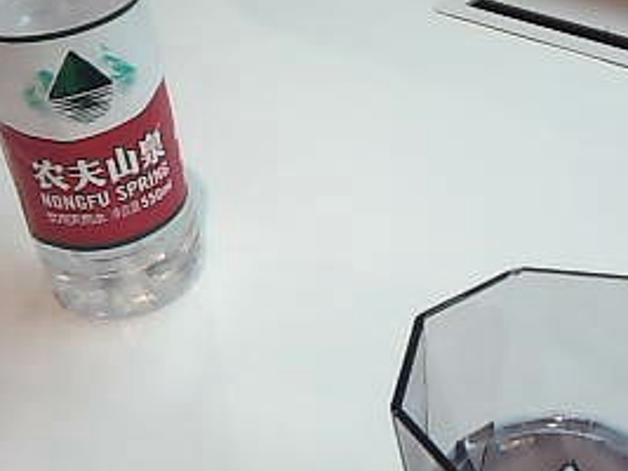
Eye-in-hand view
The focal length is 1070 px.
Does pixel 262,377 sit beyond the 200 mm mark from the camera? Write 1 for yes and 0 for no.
1
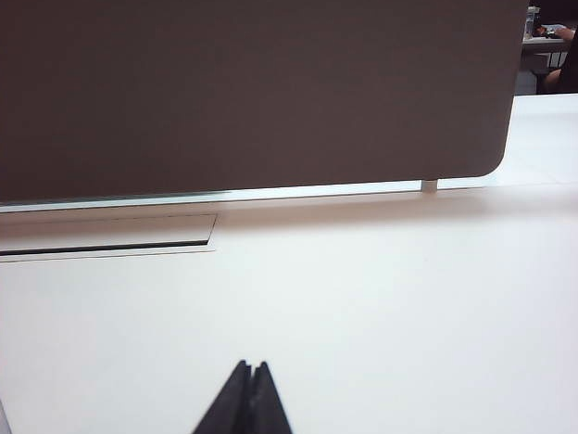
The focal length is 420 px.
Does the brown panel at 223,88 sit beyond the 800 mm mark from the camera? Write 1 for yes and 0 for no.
0
